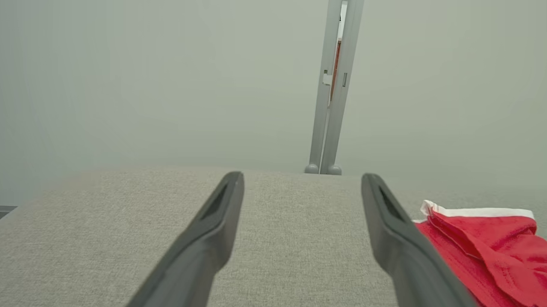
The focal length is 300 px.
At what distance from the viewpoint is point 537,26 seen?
69.6cm

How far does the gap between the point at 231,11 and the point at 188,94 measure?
0.227 meters

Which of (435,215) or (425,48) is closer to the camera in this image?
(435,215)

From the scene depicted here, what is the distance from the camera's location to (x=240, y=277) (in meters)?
0.275

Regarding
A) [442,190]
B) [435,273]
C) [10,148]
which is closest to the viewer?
[435,273]

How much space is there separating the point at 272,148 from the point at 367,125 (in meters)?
0.274

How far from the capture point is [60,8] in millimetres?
684

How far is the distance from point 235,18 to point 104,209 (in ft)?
1.699

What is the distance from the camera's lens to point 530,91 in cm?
76.1

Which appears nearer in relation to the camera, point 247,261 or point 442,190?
point 247,261

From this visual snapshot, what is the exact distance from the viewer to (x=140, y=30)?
0.706 meters

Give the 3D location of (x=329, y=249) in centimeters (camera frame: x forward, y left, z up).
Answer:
(31.3, -6.2, -10.5)

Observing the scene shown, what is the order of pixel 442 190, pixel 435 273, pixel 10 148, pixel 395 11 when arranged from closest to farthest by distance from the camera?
pixel 435 273 < pixel 442 190 < pixel 395 11 < pixel 10 148

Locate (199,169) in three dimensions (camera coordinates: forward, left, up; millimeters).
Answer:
(502, 123, -26)

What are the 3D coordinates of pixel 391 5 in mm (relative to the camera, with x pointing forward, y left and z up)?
(684, -282, 354)

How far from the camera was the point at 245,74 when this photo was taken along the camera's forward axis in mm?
746

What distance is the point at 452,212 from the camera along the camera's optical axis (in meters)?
0.311

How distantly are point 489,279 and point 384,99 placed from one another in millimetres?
613

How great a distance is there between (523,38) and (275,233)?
84.6 centimetres

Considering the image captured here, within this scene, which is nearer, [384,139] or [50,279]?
[50,279]

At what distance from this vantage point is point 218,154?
2.719 feet

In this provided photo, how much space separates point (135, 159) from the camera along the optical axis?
32.62 inches

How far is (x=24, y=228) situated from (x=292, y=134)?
23.49 inches
